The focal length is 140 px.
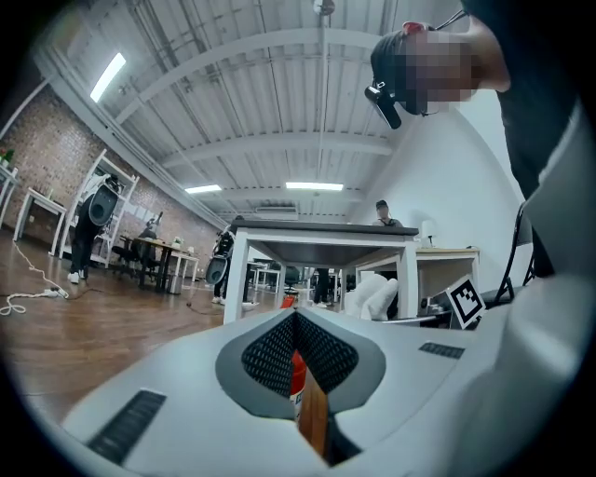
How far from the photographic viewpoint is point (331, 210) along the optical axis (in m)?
4.79

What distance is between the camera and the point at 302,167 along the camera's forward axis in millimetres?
3101

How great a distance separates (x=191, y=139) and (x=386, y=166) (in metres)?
4.03

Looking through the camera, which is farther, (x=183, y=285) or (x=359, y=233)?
(x=183, y=285)

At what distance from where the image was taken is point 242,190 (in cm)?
396.4

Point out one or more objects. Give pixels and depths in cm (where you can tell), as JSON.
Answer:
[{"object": "white table", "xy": [321, 238], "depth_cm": 55.0}, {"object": "bunched cloth", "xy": [372, 293]}, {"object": "red extinguisher", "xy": [299, 377]}]

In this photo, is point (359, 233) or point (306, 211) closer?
point (359, 233)

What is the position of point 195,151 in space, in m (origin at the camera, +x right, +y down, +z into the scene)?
(-2.151, -1.789, 2.384)

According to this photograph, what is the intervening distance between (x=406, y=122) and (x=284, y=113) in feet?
6.42

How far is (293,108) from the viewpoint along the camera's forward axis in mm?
1802

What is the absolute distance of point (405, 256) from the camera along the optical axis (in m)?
0.50

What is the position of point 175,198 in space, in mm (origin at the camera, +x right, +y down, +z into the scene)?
(-3584, -1073, 3403)

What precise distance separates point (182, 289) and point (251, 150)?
3044 mm

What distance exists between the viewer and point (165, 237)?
3179 mm

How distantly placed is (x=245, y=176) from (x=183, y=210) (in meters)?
2.45

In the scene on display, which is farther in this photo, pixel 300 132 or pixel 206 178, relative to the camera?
pixel 206 178

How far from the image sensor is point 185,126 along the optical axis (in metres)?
1.91

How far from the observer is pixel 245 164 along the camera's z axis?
307.2 cm
